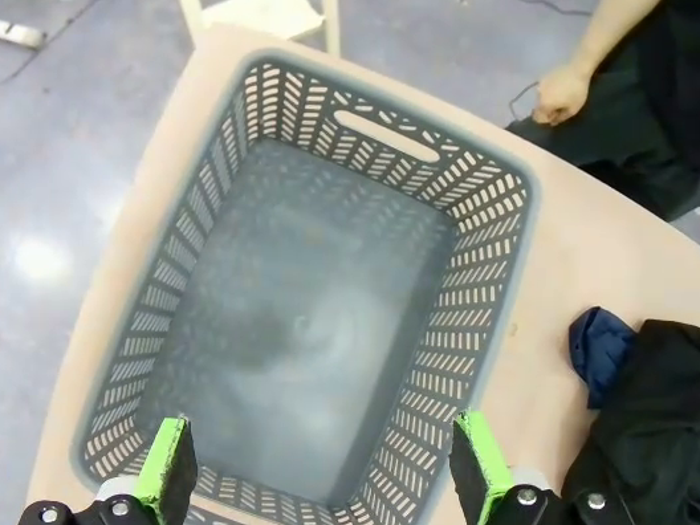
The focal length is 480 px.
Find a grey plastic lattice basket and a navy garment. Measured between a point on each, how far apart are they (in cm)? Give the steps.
Grey plastic lattice basket: pixel (317, 317), depth ≈ 40.2 cm
Navy garment: pixel (602, 337), depth ≈ 41.4 cm
Difference in the image plane ≈ 28.8 cm
Depth difference = 41.4 - 40.2 = 1.2 cm
Straight-line distance = sqrt(difference in the image plane^2 + depth difference^2) = sqrt(28.8^2 + 1.2^2) = 28.8 cm
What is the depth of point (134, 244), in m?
0.395
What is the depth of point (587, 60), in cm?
56.9
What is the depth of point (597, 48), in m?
0.545
